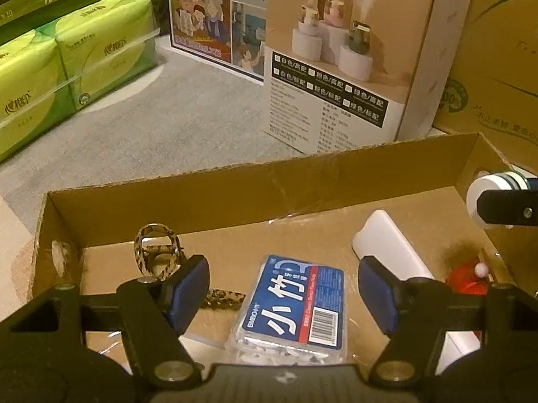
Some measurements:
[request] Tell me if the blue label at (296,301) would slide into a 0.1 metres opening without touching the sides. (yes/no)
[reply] yes
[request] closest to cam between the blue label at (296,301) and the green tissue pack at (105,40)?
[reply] the blue label
